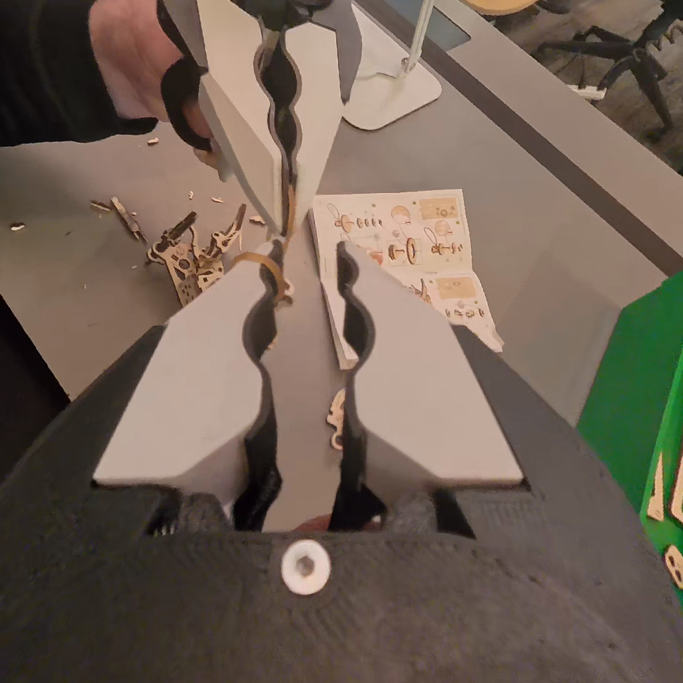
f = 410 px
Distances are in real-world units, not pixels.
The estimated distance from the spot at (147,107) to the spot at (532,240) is 16.3 inches.
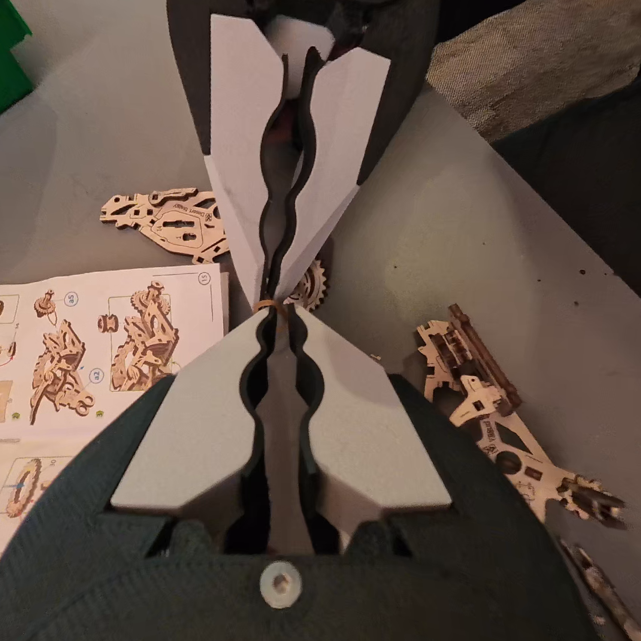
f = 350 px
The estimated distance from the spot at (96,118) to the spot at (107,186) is 2.1 inches.
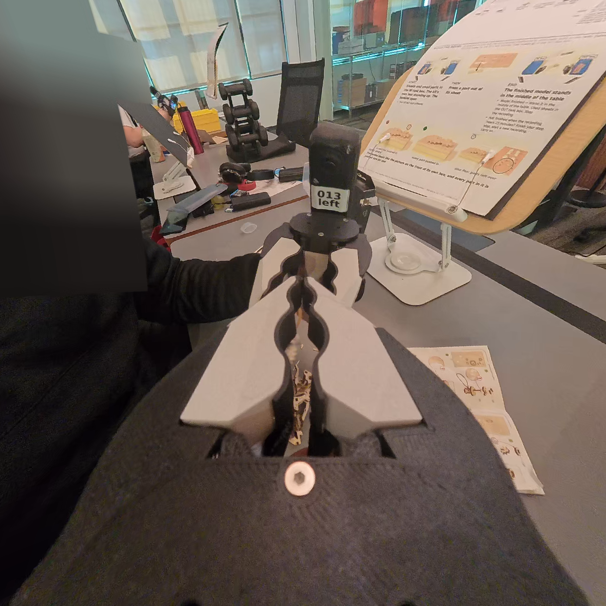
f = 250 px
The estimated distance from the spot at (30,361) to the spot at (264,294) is 9.4 inches.
